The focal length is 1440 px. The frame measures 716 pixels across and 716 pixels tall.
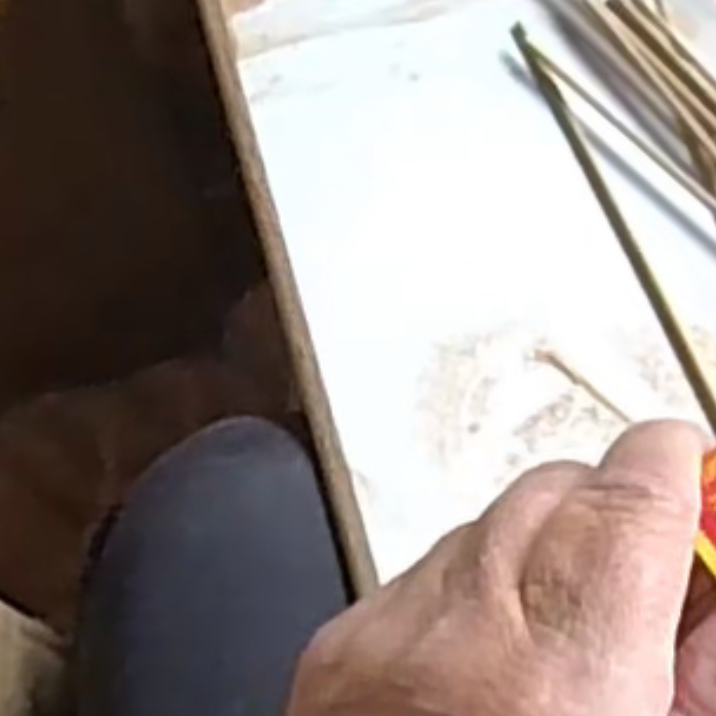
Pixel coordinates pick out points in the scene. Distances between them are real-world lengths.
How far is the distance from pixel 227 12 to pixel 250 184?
80 millimetres

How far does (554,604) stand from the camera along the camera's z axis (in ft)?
0.70

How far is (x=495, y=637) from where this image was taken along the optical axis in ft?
0.70

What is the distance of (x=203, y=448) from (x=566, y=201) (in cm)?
15.0

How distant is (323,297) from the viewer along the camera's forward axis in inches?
19.43

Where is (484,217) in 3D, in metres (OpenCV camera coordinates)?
(0.044, -0.049, 0.504)

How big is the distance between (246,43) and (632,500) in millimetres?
366

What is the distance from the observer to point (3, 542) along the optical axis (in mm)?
854

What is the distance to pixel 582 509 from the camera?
0.735 ft

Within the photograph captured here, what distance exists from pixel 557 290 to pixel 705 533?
26.3 centimetres

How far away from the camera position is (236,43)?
21.57 inches

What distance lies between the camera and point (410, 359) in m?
0.48

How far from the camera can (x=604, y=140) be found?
19.97 inches

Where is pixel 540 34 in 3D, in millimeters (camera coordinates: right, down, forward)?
(68, -122, 531)

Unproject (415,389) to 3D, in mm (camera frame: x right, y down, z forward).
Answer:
(19, 10, 474)

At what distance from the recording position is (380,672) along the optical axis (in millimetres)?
221
